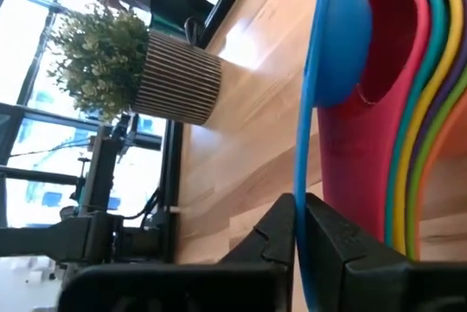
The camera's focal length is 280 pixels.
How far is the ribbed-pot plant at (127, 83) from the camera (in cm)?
40.8
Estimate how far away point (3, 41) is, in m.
2.948
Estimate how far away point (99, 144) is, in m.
0.896
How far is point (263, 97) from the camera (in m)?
0.333
